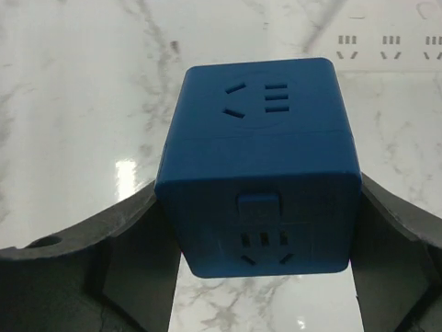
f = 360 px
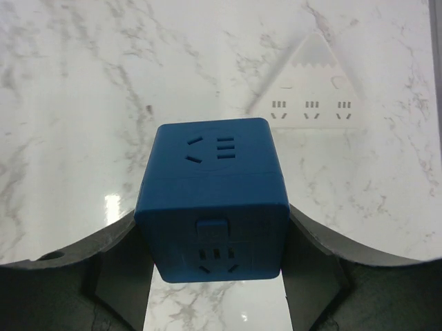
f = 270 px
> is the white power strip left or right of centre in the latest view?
right
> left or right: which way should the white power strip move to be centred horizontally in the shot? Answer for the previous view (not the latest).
left
